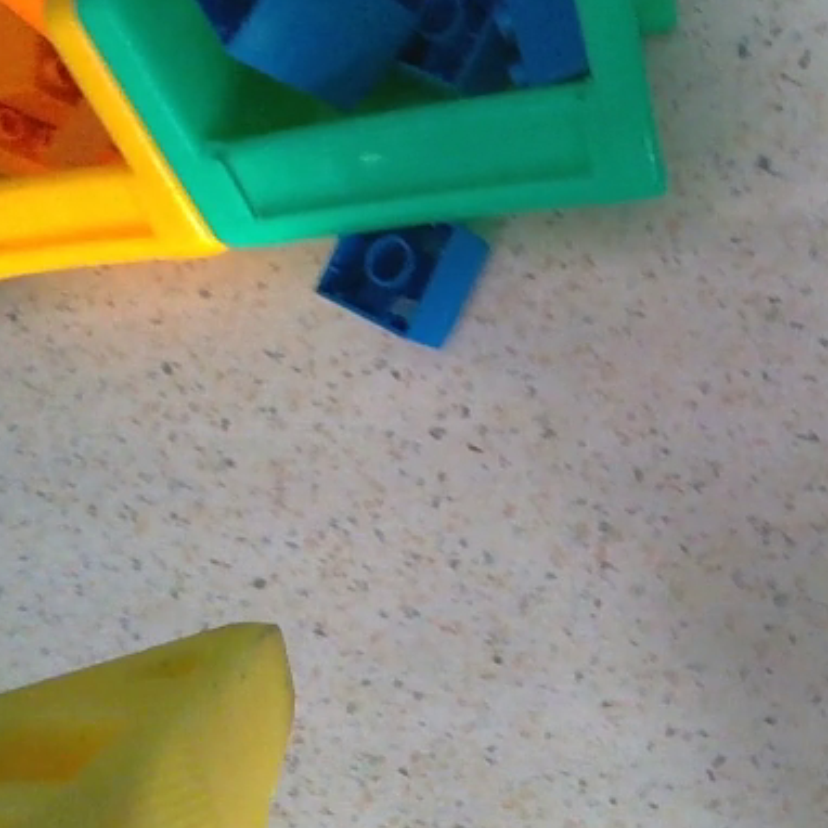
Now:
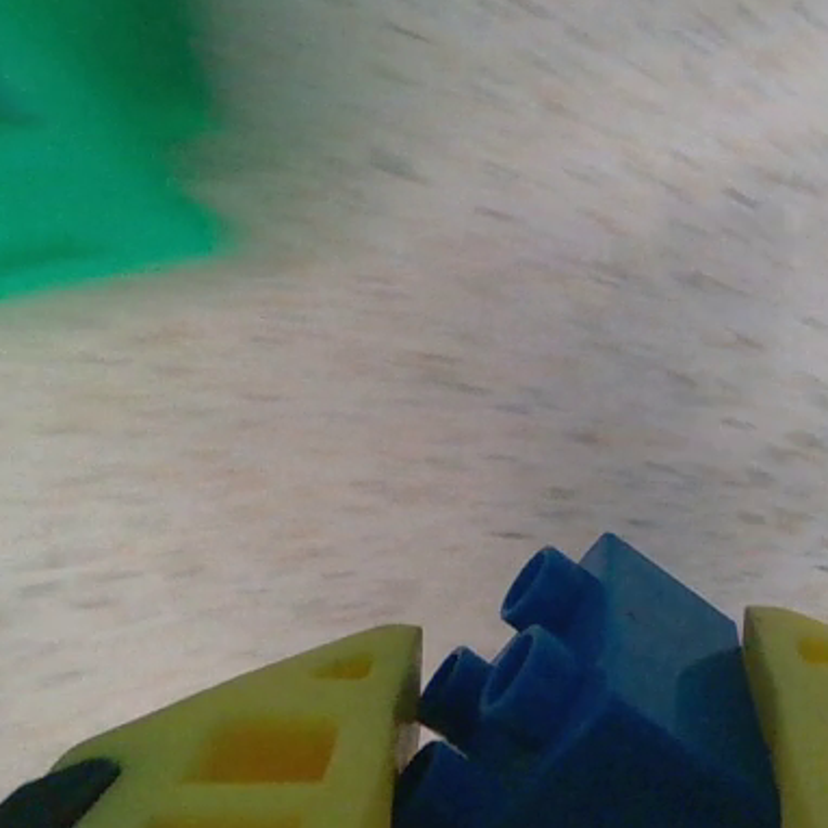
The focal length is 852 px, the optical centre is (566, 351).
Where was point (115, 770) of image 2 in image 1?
on the gripper
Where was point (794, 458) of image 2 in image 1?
out of view
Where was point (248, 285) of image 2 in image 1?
[647, 234]
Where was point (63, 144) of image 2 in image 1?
[619, 92]
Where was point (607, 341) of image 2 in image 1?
out of view
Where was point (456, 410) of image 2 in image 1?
[782, 338]
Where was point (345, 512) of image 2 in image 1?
[684, 402]
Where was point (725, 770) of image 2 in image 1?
on the gripper
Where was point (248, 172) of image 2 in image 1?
[663, 160]
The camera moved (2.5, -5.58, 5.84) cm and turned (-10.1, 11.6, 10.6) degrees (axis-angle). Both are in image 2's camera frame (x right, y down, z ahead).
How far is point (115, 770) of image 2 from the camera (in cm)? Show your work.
Match in image 1: it moves with the camera, so can't triangulate
Estimated depth ≈ 6.1 cm
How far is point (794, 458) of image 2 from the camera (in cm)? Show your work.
Match in image 1: out of view, so can't triangulate
Estimated depth ≈ 14.2 cm
